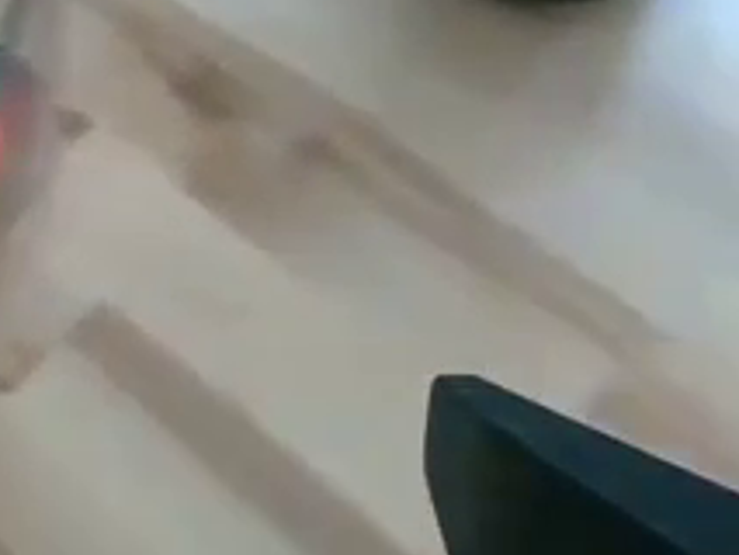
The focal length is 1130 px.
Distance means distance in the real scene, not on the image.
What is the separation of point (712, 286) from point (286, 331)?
0.415 feet

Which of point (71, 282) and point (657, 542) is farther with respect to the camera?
point (71, 282)

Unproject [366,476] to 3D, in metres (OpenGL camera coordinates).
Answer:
(-0.003, -0.056, -0.332)

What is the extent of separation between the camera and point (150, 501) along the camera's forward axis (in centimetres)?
32.1

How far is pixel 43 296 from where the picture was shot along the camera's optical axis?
0.34 meters

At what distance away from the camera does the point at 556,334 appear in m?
0.36

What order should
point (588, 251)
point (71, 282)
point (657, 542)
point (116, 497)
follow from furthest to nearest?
point (588, 251) → point (71, 282) → point (116, 497) → point (657, 542)

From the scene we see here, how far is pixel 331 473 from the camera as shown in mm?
331

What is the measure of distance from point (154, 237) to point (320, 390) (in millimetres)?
71

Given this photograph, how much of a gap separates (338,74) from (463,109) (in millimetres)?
42

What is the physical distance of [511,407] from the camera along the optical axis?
10.5cm

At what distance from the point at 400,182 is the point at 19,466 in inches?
5.88

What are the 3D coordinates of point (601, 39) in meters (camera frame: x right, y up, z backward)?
(0.074, 0.079, -0.402)

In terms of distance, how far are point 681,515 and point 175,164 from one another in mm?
298

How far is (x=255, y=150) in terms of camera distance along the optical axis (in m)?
0.37

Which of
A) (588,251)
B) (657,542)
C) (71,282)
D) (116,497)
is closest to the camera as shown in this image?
(657,542)

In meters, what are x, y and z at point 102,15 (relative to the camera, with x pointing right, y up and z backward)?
(-0.093, 0.092, -0.386)

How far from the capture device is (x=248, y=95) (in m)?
0.38

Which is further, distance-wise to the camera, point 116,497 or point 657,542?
point 116,497

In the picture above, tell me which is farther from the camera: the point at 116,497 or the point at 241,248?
the point at 241,248

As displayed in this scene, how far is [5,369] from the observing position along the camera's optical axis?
1.084 feet

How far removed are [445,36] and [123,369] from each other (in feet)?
0.52

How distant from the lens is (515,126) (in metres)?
0.39
